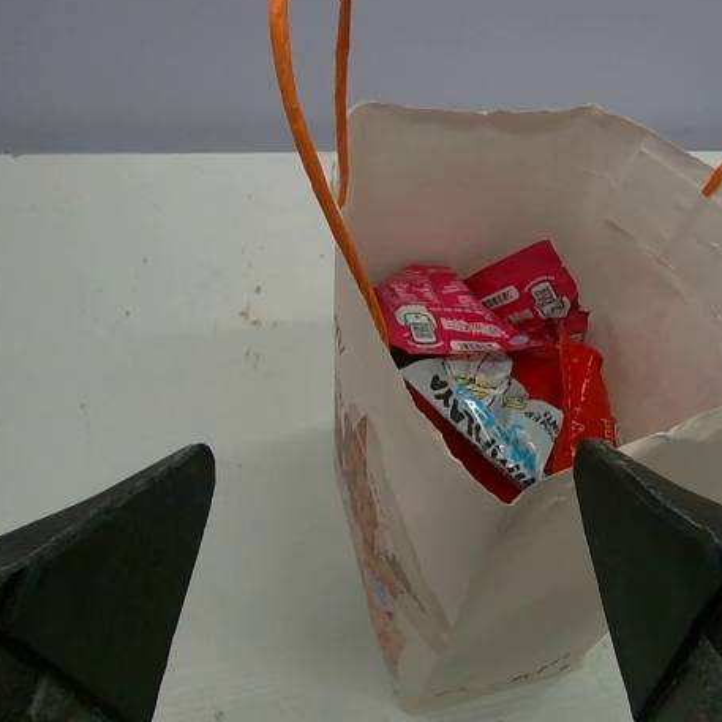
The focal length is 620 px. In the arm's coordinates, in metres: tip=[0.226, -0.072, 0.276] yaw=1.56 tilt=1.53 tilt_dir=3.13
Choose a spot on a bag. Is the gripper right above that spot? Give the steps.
Bag: at (484, 599)
Where the gripper would land: (345, 681)
Offset right in the picture: about 0.040 m
Offset up in the picture: about -0.008 m (measured parallel to the ground, though from here the point appears above the landing spot)
Picture right, in the arm's axes = (cos(yaw), sin(yaw)) = (cos(1.56), sin(1.56)) = (0.011, 1.000)
Picture up, in the arm's axes = (-sin(yaw), cos(yaw)) = (-1.000, 0.011)
Move = offset right * picture right + offset up * picture up = 0.040 * (0.011, 1.000) + (-0.008) * (-1.000, 0.011) = (0.008, 0.040) m
Goal = tip + move = (0.226, -0.072) + (0.008, 0.040) = (0.234, -0.032) m
Distance to move = sqrt(0.008^2 + 0.040^2) = 0.041 m
Lined up (within 0.02 m)? 0.041 >= 0.02, so no
